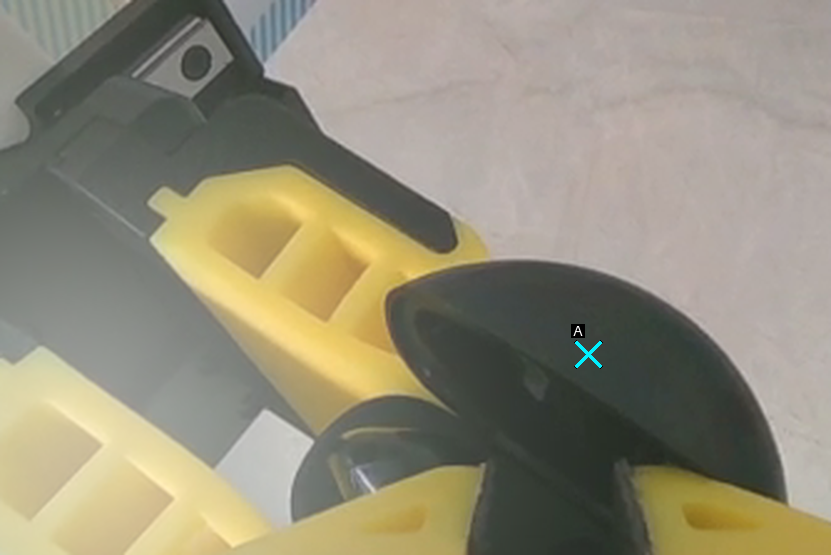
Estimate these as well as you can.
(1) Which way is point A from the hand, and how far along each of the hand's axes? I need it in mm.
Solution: The three-part move needed to put the fingertips on point A is 3 millimetres to the right, 15 millimetres up and 6 millimetres forward.
